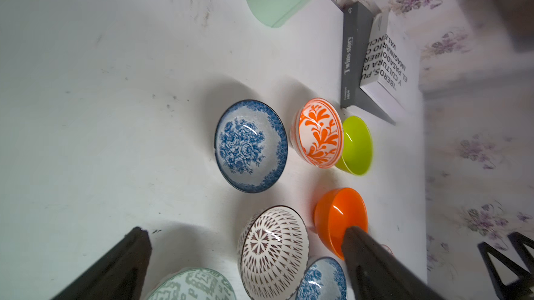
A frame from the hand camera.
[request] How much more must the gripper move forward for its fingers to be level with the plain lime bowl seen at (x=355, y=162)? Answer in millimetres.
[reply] 290 millimetres
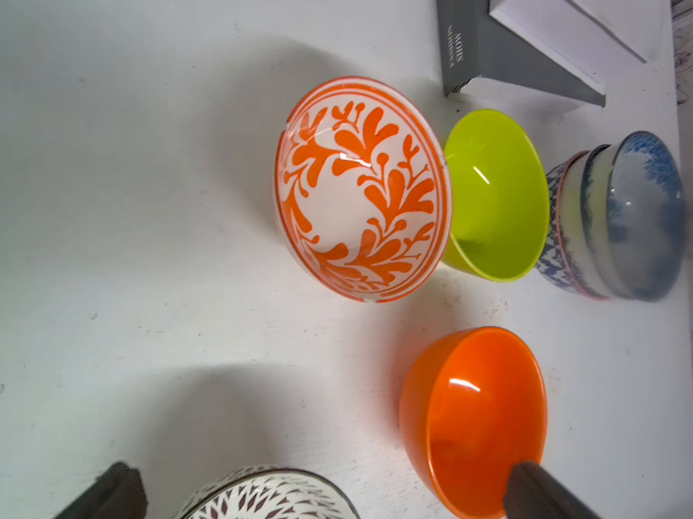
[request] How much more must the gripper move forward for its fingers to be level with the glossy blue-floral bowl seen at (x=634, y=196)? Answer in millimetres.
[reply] 249 millimetres
